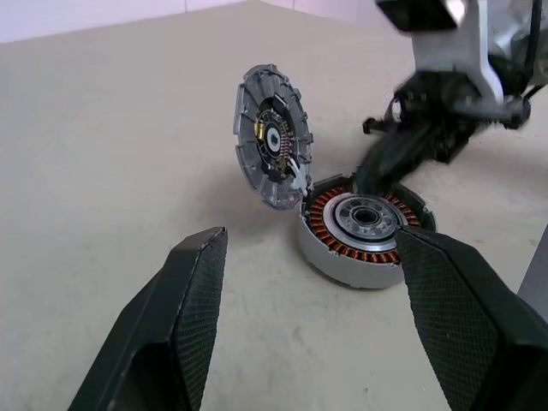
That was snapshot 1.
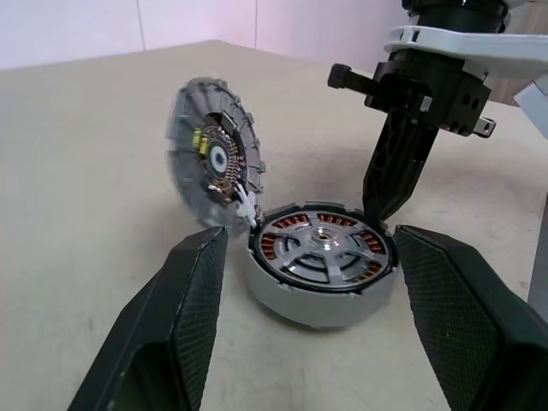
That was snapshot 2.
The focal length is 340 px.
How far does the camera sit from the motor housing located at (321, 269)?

177 mm

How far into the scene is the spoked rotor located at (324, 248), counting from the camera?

191 mm

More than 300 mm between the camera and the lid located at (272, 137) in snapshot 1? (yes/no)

no

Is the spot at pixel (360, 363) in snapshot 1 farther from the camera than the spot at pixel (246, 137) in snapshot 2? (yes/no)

no

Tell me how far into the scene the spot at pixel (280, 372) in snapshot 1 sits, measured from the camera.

150 mm

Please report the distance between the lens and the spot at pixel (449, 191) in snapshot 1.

253 mm

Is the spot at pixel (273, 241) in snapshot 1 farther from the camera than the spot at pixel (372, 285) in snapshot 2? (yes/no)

yes

